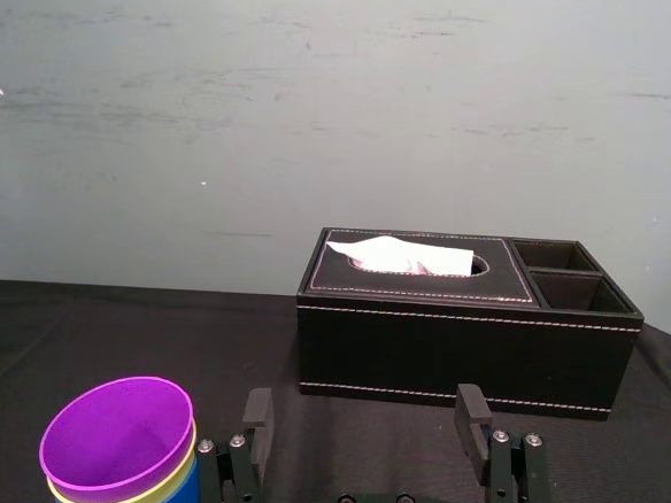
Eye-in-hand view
Q1. Is the surface at 476,325 nearer the camera than the surface at 616,195, or is it the reverse?
A1. surface at 476,325

Q2. Quick check: how far is the surface at 476,325 from the surface at 48,498 (centimeters)? Just the number.
A2. 30.1

Q3. Give me the depth of the surface at 556,169. Measure in centimeters. Just the number.
A3. 66.4

